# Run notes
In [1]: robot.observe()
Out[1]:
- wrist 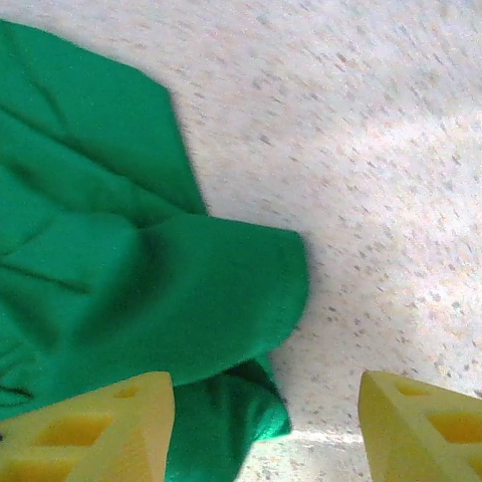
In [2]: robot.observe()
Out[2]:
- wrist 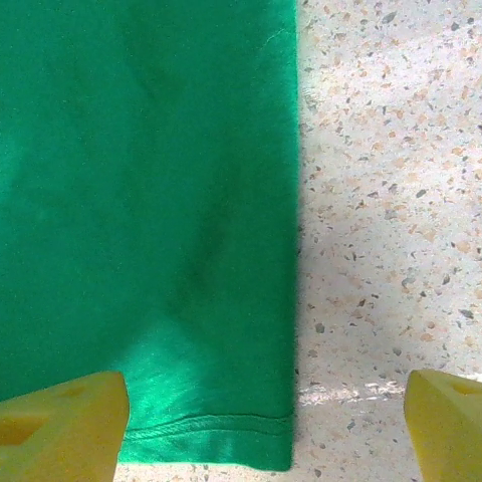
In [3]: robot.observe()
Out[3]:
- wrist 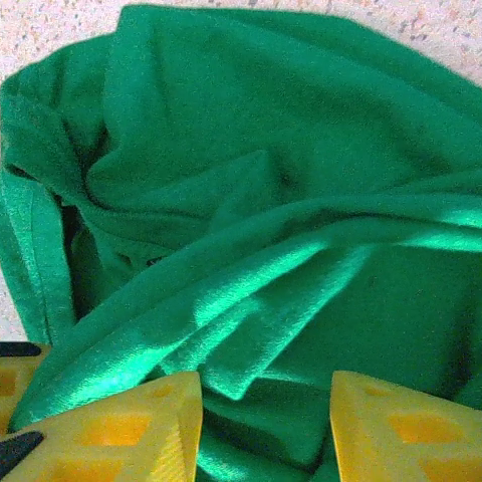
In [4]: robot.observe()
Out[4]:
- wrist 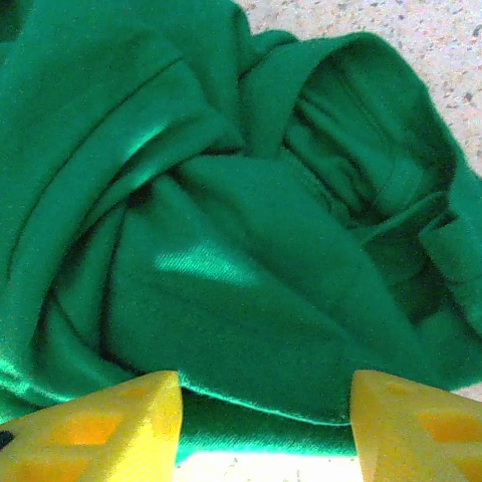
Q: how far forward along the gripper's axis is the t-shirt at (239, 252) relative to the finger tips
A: ~2.0 centimeters.
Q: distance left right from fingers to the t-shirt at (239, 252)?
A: 0.7 centimeters to the left.
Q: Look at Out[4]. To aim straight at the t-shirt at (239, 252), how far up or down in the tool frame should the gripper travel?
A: 2.7 centimeters up.
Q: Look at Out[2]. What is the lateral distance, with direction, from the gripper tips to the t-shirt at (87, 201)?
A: 7.1 centimeters to the left.
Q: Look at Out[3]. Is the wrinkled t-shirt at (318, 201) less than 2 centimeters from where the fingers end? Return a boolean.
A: False
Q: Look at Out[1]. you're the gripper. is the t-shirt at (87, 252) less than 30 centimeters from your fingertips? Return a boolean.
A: True
